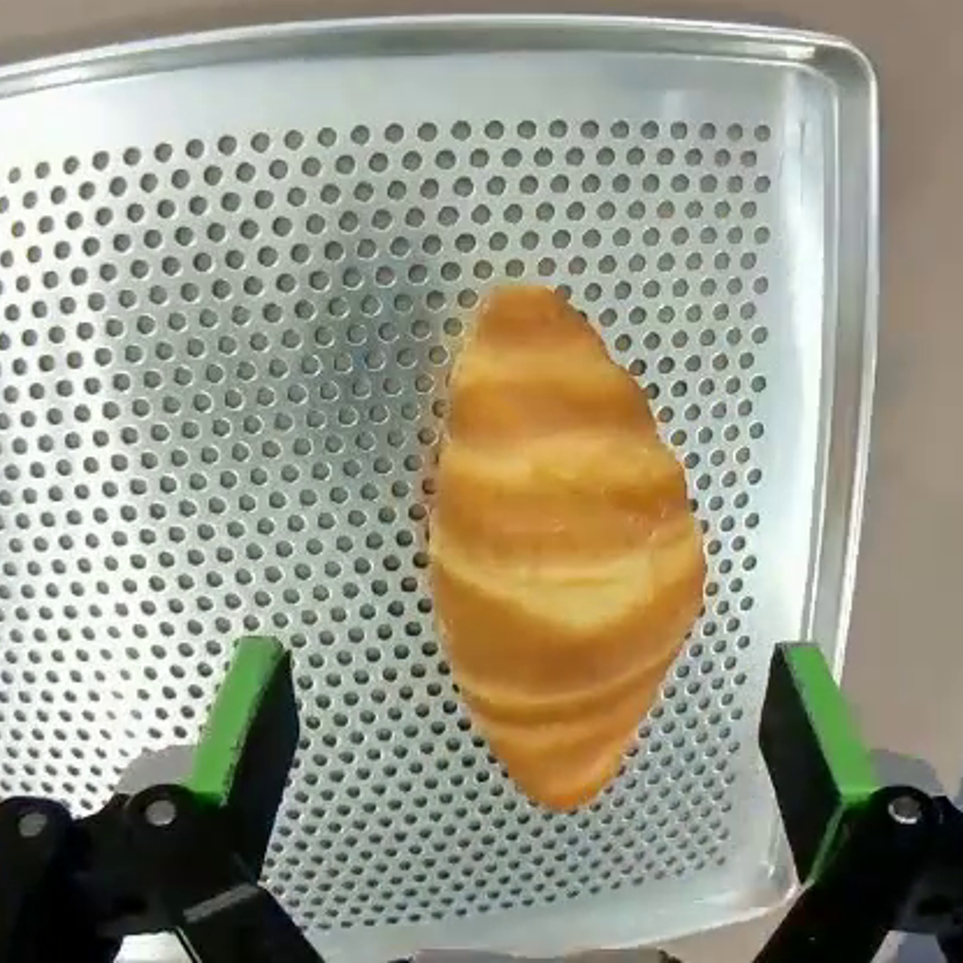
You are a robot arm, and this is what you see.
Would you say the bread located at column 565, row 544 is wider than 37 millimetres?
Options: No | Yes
Yes
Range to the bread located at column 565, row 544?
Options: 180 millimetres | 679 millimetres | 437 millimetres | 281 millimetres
180 millimetres
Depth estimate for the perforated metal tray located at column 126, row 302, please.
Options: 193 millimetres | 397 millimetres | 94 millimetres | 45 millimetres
193 millimetres
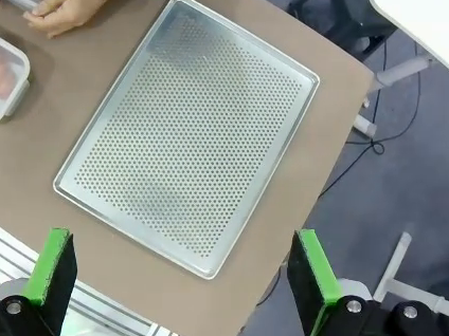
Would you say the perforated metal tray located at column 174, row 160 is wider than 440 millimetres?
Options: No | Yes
No
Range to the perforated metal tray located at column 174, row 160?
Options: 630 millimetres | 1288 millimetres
630 millimetres
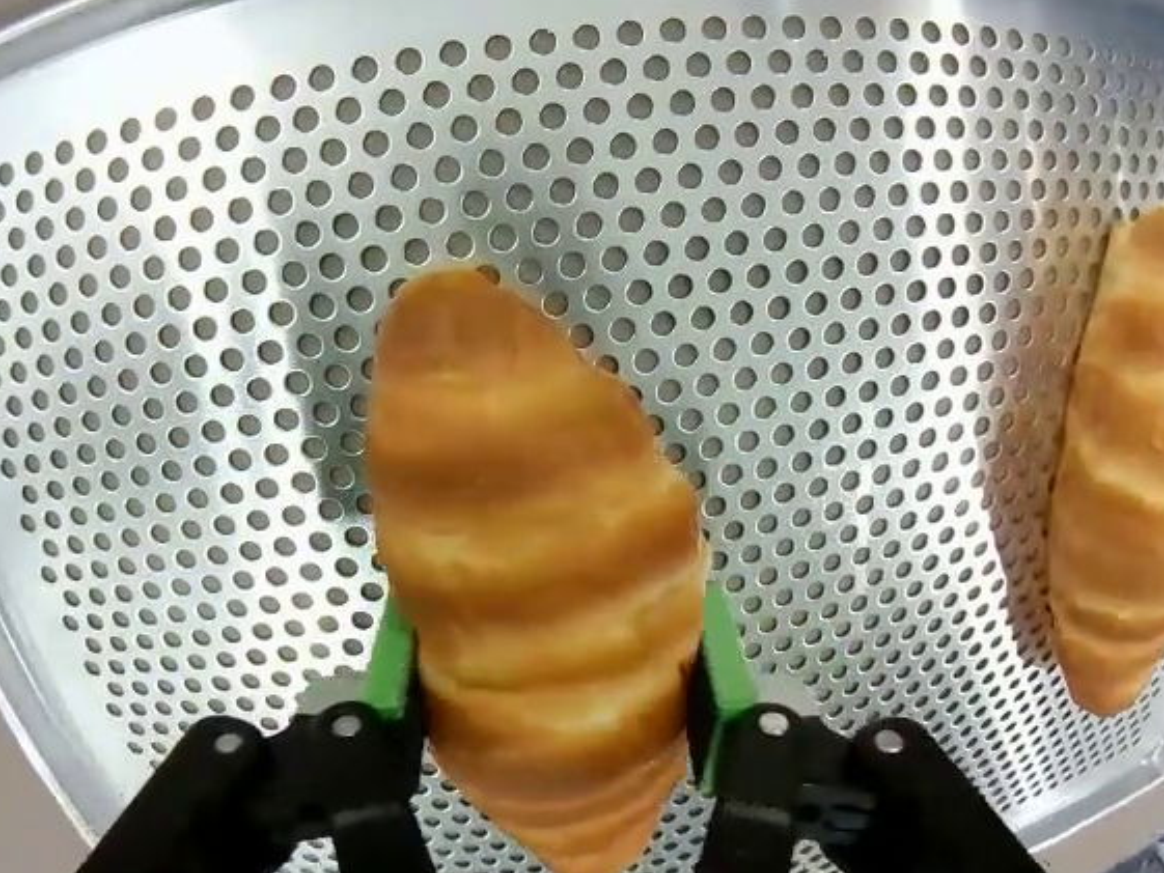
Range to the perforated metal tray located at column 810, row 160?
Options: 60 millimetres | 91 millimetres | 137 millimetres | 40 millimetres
137 millimetres
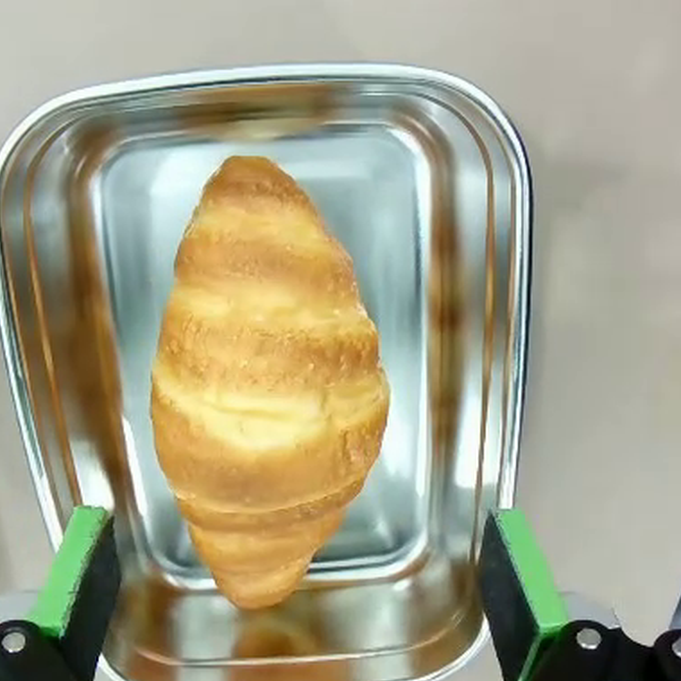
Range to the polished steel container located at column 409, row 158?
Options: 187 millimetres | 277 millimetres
187 millimetres
